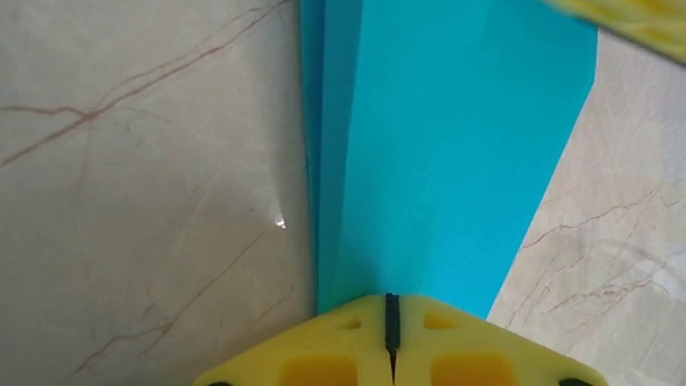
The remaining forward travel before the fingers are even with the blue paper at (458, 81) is 25mm.
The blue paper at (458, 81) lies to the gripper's right.
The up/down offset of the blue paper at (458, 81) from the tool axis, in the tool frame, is 37mm up.
